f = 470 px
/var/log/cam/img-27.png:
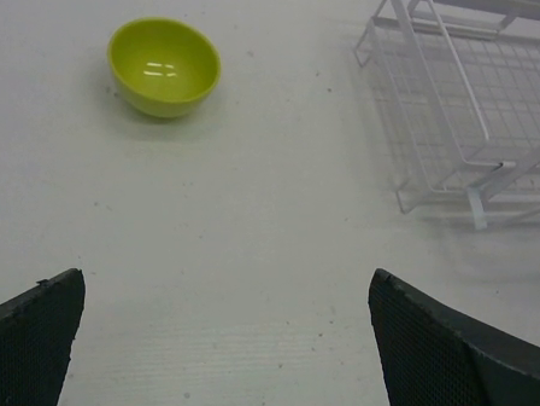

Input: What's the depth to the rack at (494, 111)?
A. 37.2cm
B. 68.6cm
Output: B
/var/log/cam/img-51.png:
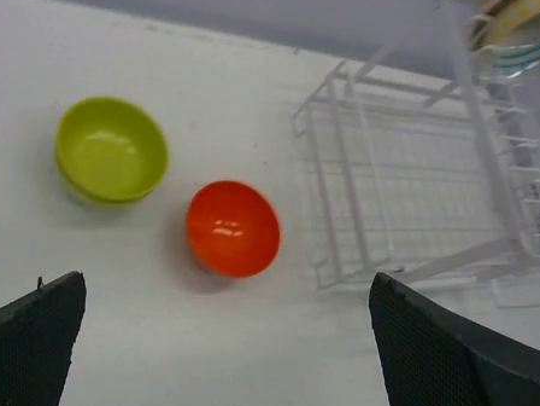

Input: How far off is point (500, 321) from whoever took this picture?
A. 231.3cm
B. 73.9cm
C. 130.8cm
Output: B
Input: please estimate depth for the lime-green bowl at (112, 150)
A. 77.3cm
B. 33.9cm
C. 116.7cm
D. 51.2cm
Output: D
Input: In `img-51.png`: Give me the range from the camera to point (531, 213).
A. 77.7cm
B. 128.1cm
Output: A
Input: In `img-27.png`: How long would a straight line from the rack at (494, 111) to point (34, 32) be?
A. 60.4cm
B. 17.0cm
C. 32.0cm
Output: A
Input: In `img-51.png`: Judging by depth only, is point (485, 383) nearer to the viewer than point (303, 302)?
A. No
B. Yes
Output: B
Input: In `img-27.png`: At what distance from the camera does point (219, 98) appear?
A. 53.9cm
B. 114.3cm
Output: A
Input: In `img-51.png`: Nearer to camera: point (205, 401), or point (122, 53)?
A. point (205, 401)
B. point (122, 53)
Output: A
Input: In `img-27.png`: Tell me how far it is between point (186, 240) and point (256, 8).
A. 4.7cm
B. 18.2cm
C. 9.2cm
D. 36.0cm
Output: D
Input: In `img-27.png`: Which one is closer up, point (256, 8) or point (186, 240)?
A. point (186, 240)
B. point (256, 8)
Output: A
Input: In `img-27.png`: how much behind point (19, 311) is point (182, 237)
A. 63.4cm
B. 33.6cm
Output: B
